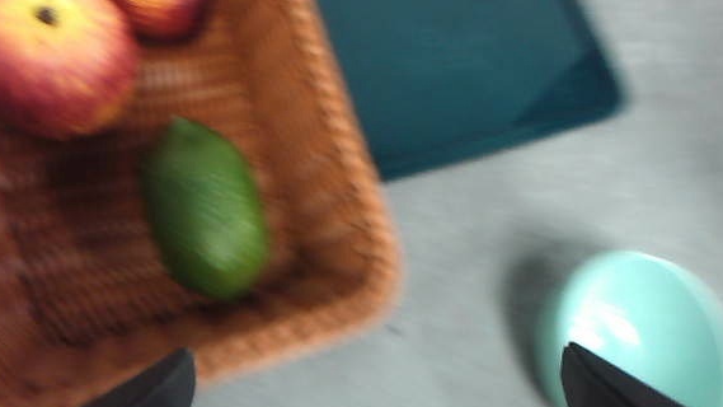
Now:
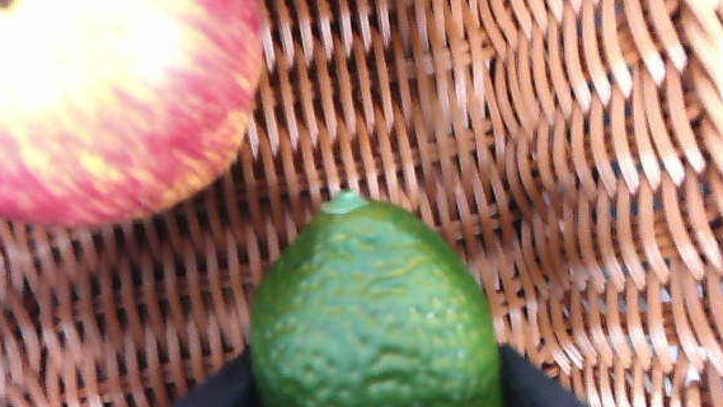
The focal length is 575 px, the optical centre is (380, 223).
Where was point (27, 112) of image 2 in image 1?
[56, 63]
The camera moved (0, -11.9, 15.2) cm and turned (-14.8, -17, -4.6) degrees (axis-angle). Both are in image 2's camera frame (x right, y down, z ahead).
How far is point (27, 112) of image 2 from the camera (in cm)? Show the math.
In image 1: (56, 63)
Lens distortion: small
With the camera's turn undone = (56, 63) rotated by (14.8, 17, 4.6) degrees = (250, -104)
Shift in x = 250 - 27 = 223 px
Pixels from centre = 250 - 380 = -130 px
Depth = (focal length * move right - pixels from centre * move ahead) / shift = (575 * 0 - (-130) * 15.2) / 223 = (0 - (-1976)) / 223 = 1976 / 223 = 8.9 cm
